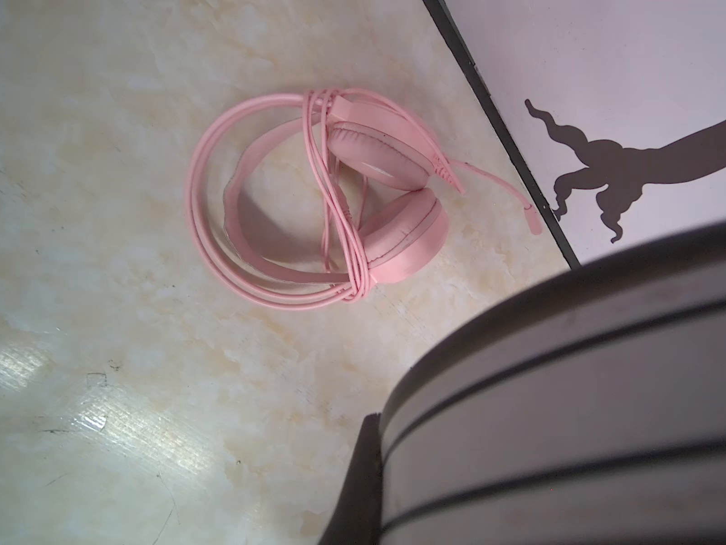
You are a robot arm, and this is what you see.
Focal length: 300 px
1. From where this photo was taken, how far away is the spot at <161, 527> in inches? No need to be exact.
Somewhere near 12 in.
2. What depth would a depth sensor at the camera report for the spot at <293, 292> in inches? No need to be exact.
Estimated at 13 in.
3. distance camera the spot at <571, 101>
Give it in inches. No need to be exact.
Roughly 13 in from the viewpoint.
4. Checking: how far is the spot at <208, 120> from my camera right now in inches? No need to be exact.
Depth: 11 in.
5. Is the spot at <88, 374> farther from the camera than the spot at <580, 128>?
No
6. How far does the spot at <97, 253> lie from the point of view of this shot in inches? No need to be exact.
About 10 in.
7. Between the spot at <88, 374> and the spot at <97, 253>, how far is it in inches? No need to be exact.
Just about 4 in.
